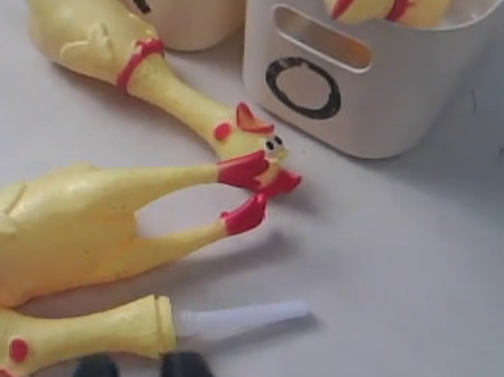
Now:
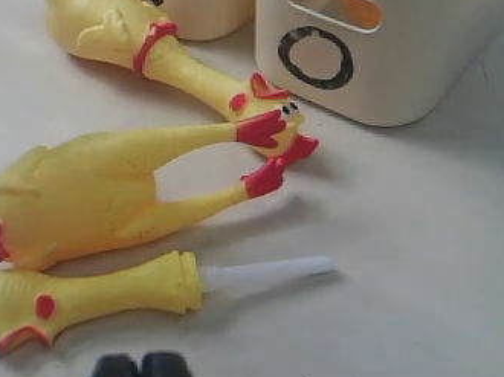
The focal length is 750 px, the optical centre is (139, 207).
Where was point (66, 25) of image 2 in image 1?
[49, 35]
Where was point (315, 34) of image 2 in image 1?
[304, 66]
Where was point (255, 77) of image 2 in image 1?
[241, 107]
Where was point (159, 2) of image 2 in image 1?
[146, 10]
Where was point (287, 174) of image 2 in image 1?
[269, 208]
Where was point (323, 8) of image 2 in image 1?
[313, 43]
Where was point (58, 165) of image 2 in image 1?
[35, 208]
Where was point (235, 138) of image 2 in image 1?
[217, 179]
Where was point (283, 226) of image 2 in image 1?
[261, 264]
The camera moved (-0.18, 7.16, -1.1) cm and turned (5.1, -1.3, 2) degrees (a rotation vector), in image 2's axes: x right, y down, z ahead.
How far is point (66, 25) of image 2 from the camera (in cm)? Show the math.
Same point in image 1: (49, 35)
Lens distortion: small
Without the rotation = (49, 35) rotated by (-5.1, 1.3, -2) degrees = (63, 107)
Parallax in y = 107 − 25 = 82 px
Pixels from centre = 107 − 207 = -100 px
Depth = (focal length × move down − pixels from centre × move ahead) ÷ parallax = (750 × 7.16 − (-100) × (-1.1)) ÷ 82 = (5370 − 110) ÷ 82 = 5260 ÷ 82 = 64.1 cm
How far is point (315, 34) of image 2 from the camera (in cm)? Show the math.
Same point in image 1: (304, 66)
Lens distortion: small
Without the rotation = (304, 66) rotated by (-5.1, 1.3, -2) degrees = (316, 128)
Parallax in y = 128 − 34 = 94 px
Pixels from centre = 128 − 207 = -79 px
Depth = (focal length × move down − pixels from centre × move ahead) ÷ parallax = (750 × 7.16 − (-79) × (-1.1)) ÷ 94 = (5370 − 86.9) ÷ 94 = 5283.1 ÷ 94 = 56.2 cm
